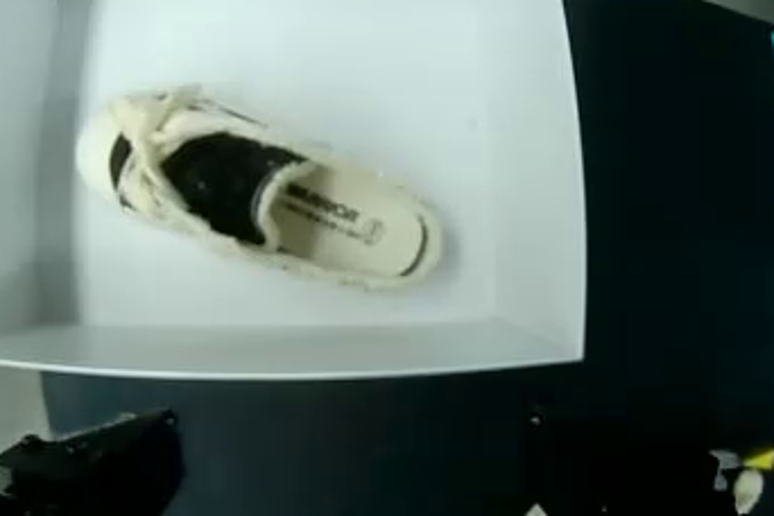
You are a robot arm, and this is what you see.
Question: If the arm swaps the places of the insole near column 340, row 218 and the shoe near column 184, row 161, which way does the shoe travel in the image, right or left?
1. right 2. left
Answer: 1

Question: Gust hitting the shoe on its outward-facing side: would it move right or left in the photo?
1. left 2. right
Answer: 2

